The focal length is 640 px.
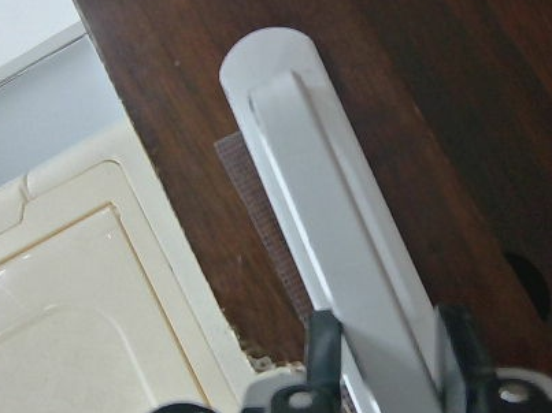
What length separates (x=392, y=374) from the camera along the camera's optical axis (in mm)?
140

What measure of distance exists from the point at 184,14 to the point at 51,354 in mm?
186

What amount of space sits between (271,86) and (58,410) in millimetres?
218

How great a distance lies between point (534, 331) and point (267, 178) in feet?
0.272

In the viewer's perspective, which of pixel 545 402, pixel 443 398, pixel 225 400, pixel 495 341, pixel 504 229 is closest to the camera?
pixel 545 402

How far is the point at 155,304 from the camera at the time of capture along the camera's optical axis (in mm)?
296

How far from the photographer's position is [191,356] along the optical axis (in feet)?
0.955

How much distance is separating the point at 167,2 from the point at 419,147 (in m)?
0.084

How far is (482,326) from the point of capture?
168 millimetres

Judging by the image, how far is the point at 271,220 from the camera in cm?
17.3

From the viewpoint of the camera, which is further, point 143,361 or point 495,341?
point 143,361

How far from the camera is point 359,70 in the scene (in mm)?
175

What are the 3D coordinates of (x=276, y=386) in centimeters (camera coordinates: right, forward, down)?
(0.0, 12.6, 3.4)

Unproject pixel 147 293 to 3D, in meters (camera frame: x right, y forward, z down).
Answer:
(-0.057, 0.297, 0.039)

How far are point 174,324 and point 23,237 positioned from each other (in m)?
0.082

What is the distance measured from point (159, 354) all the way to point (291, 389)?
0.192 metres

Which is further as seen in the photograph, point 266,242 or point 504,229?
point 504,229

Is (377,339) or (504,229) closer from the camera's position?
(377,339)

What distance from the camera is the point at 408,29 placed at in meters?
0.277

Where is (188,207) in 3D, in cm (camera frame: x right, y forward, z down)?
(-2.4, 17.9, 0.0)

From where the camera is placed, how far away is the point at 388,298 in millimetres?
141

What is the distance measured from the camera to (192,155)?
0.180 m

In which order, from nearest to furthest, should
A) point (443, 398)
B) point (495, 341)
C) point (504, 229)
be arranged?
1. point (443, 398)
2. point (495, 341)
3. point (504, 229)
